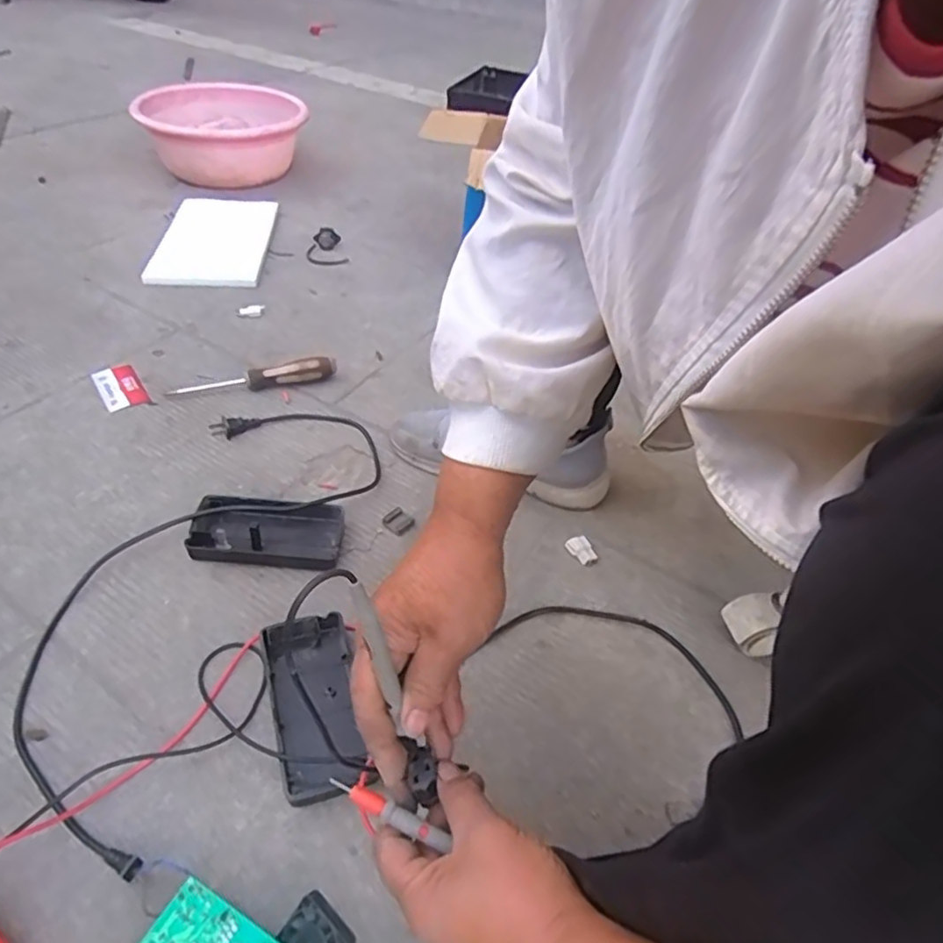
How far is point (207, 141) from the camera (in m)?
1.304
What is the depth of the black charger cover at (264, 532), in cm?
63.0
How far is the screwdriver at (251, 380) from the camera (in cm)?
81.1
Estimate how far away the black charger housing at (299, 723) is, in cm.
50.6
